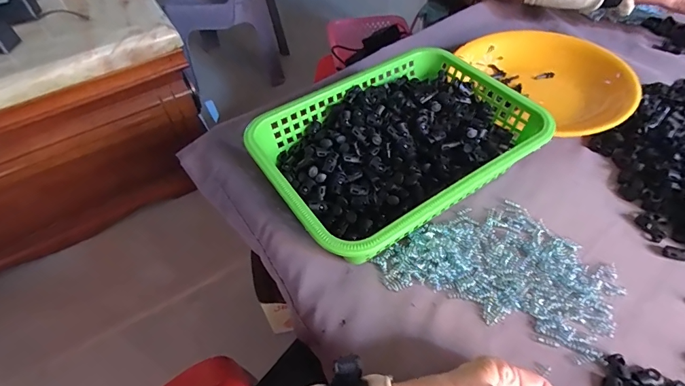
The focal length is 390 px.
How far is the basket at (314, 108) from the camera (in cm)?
46.2
